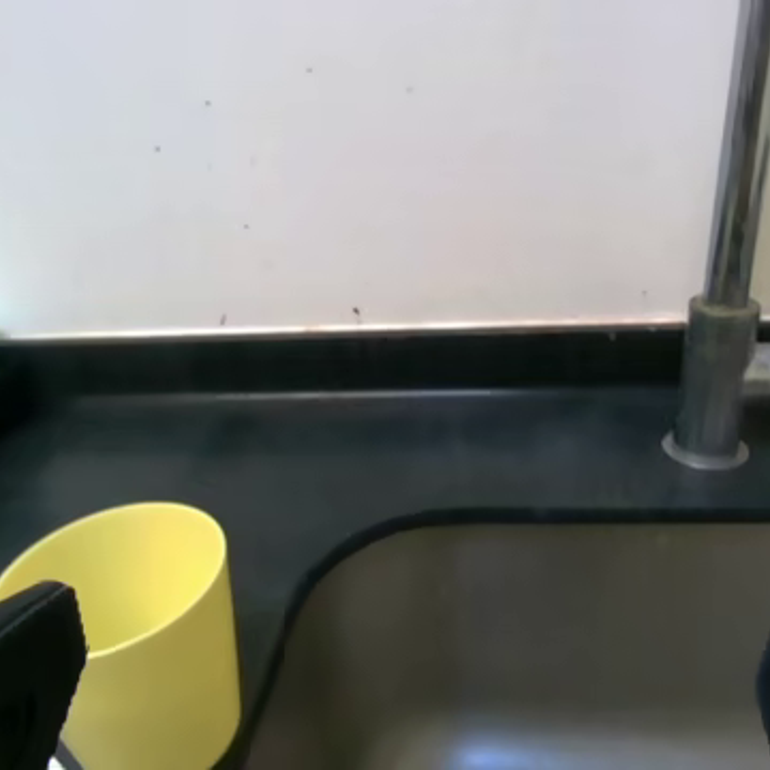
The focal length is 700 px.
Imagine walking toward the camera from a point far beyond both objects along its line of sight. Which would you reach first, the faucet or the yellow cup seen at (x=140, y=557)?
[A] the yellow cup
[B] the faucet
B
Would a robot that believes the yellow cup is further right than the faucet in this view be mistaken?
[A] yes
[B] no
A
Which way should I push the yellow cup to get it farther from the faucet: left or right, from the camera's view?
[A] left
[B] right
A
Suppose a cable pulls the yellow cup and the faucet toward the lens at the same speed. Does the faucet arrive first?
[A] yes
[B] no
B
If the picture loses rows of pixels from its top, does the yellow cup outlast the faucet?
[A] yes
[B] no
A
